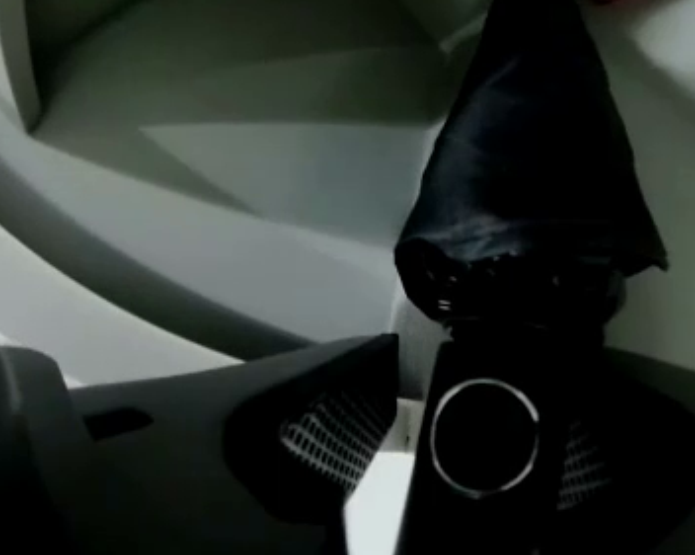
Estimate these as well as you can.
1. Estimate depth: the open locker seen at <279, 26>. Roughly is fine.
Maybe 0.16 metres.
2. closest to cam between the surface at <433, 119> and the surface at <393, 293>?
Pretty sure it's the surface at <393, 293>.
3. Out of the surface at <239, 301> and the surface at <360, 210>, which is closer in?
It looks like the surface at <239, 301> is nearer.
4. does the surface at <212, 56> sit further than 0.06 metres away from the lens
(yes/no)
yes
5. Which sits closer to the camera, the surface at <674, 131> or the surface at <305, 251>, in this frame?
Going with the surface at <674, 131>.
